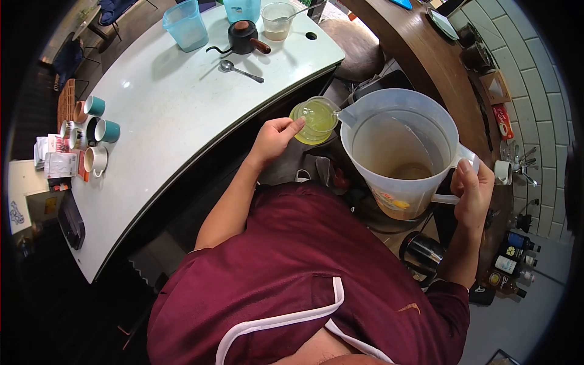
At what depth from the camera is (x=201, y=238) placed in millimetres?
339

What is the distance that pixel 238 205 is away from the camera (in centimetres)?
33.9

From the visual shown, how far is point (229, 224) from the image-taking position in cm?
32.9

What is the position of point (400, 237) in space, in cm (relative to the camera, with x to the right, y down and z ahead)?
(48.1, 22.2, 73.4)

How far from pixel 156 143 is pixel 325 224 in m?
0.469

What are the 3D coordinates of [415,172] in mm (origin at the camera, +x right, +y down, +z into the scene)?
(267, -36, 349)

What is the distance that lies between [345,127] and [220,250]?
0.832 feet

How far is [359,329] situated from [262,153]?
30.9 cm

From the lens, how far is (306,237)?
0.854 ft

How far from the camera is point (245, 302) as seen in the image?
0.151m

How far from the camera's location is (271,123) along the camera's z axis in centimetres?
34.2

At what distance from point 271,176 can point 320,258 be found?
4.065 ft

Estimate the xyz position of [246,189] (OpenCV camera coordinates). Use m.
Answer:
(-0.090, 0.003, 0.347)

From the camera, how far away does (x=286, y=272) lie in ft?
0.601

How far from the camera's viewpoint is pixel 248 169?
337 millimetres

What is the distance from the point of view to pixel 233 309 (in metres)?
0.142
